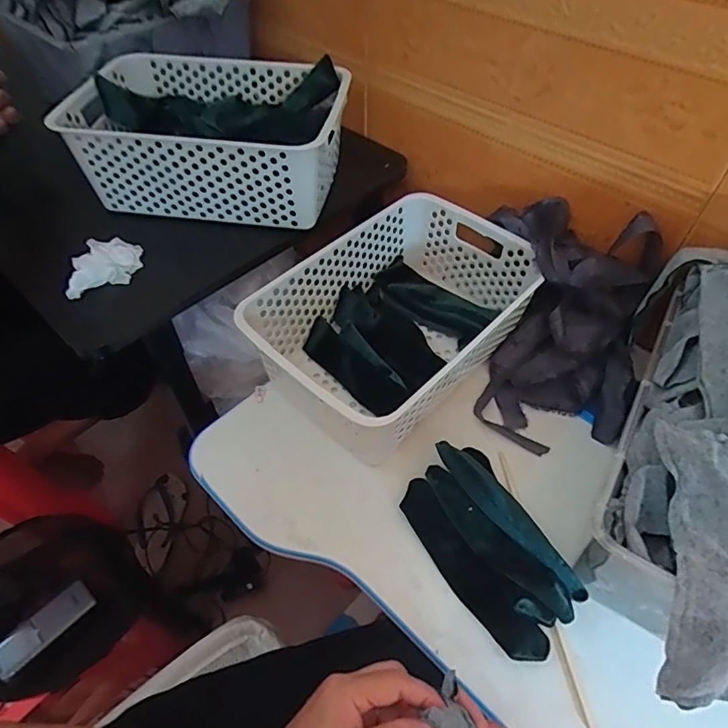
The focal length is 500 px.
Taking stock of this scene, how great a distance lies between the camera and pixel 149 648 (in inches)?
31.16

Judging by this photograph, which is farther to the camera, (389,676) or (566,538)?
(566,538)

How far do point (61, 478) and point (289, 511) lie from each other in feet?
2.304

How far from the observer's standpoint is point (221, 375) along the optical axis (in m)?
0.639

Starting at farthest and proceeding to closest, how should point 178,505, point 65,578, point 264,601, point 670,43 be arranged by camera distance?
point 178,505
point 264,601
point 65,578
point 670,43

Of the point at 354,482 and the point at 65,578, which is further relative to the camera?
the point at 65,578

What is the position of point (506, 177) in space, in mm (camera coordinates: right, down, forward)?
(181, -236, 630)

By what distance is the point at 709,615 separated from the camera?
0.297 meters

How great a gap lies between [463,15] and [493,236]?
11.44 inches

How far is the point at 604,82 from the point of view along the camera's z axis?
0.503 metres

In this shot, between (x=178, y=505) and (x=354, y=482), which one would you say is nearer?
(x=354, y=482)

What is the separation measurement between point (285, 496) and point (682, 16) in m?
0.571

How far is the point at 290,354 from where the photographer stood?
1.960 ft

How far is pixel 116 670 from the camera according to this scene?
767mm

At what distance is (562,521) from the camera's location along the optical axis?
476mm

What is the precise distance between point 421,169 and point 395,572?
1.843 ft

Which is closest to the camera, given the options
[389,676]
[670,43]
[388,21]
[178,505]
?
[389,676]

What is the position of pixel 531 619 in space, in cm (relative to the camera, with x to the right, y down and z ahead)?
(13.8, 21.0, 40.8)

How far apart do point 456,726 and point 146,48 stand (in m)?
0.898

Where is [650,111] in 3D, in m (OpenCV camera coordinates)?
(0.282, -0.248, 0.487)

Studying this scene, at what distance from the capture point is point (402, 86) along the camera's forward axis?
704mm

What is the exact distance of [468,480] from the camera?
465 mm

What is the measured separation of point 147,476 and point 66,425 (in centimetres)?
51.6
